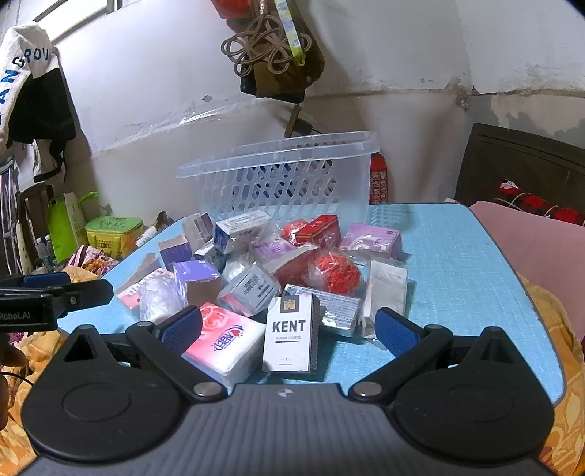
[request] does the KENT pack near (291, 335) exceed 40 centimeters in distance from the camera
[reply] no
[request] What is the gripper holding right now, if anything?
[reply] The gripper doesn't appear to be holding anything; its jaws are open in front of the pile of packs.
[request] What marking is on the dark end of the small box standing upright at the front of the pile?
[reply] The word KENT in white letters
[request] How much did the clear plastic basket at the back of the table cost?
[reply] I can't tell what the basket cost from the photo.
